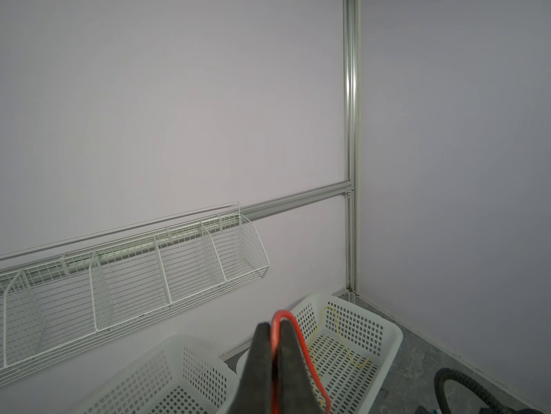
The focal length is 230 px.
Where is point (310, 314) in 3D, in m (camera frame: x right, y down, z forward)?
(0.106, 0.306, 0.717)

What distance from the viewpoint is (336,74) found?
0.739 m

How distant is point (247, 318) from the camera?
2.429 feet

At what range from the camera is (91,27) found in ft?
1.360

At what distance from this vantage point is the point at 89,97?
1.413 feet

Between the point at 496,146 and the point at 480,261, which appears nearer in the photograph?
the point at 496,146

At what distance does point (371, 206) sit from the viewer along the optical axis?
82.2 centimetres

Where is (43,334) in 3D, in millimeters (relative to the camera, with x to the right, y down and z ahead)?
(-462, 236, 451)

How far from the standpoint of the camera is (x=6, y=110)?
0.377 meters

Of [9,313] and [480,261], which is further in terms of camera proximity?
[480,261]

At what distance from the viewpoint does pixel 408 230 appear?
0.728 metres

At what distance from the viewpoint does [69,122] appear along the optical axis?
1.386 ft

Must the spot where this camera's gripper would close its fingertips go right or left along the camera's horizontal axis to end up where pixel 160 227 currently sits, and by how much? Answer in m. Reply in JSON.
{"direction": "left", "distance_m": 0.268}

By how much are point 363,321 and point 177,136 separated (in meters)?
0.656

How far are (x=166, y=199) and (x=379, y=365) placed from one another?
2.161 feet

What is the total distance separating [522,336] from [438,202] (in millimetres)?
329

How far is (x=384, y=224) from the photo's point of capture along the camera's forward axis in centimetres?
79.3

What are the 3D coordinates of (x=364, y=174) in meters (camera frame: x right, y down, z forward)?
(0.311, -0.106, 0.819)

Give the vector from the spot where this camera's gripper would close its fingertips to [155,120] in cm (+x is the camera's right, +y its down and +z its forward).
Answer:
(-26.0, -22.7, 40.1)

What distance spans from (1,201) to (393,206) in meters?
0.932

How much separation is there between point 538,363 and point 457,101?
0.582 m

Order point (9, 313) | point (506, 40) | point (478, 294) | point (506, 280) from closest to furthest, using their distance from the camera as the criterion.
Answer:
point (9, 313) → point (506, 40) → point (506, 280) → point (478, 294)

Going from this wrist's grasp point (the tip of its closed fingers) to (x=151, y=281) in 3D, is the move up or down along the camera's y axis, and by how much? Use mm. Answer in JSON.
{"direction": "down", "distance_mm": 120}

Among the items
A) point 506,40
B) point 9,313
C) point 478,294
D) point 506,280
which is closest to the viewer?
point 9,313

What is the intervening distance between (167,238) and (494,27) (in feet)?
2.689

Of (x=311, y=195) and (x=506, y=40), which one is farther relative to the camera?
(x=311, y=195)

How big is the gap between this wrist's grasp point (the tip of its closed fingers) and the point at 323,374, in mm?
625
